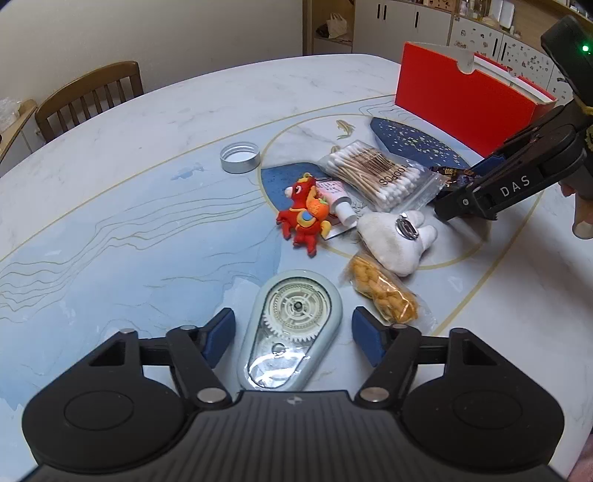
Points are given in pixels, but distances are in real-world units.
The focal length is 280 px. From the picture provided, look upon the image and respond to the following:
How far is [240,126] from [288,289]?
25.3cm

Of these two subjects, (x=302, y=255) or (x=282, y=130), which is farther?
(x=282, y=130)

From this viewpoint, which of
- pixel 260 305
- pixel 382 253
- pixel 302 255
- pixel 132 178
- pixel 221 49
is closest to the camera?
pixel 260 305

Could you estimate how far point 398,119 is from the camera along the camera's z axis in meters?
0.34

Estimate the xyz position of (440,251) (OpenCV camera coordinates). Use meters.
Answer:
(0.117, 0.004, 0.200)

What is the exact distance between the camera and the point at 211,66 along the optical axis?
1.03 meters

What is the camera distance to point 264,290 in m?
0.15

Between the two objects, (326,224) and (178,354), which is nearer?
(178,354)

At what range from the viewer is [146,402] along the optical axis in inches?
2.04

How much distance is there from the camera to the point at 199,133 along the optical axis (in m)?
0.32

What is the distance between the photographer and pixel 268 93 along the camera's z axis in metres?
0.40

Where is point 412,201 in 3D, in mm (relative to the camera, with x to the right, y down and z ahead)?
(102, -39, 221)

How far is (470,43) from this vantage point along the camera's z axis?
4.189 feet

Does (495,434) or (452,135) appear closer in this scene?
(495,434)

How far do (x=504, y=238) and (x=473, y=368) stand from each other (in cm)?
21.5

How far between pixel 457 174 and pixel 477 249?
0.231ft

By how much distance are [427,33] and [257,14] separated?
57.88 inches

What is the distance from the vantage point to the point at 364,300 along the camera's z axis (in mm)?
175

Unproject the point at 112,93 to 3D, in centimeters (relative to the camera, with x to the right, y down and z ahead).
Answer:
(-71.3, -60.4, 79.6)

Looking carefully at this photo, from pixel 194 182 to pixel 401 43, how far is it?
246.0 cm

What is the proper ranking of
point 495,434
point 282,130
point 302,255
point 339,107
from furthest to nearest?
point 339,107, point 282,130, point 302,255, point 495,434

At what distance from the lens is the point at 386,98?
396mm

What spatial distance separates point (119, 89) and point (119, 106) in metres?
0.60
